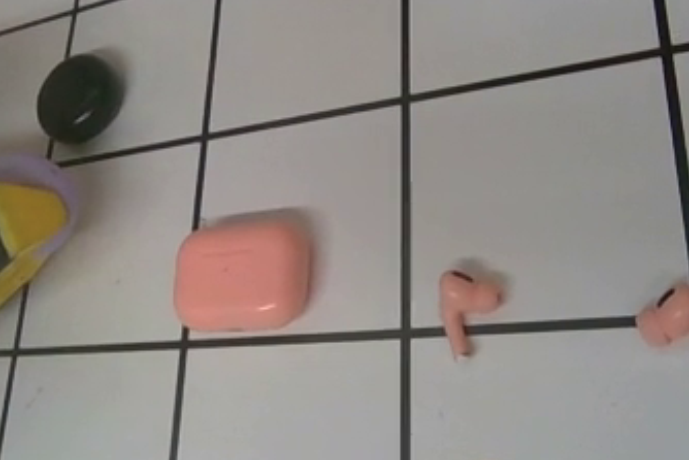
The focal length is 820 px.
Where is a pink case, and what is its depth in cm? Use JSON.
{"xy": [244, 271], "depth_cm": 32.8}
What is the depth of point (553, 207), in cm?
29.7
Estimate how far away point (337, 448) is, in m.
0.30
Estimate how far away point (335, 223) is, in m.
0.34
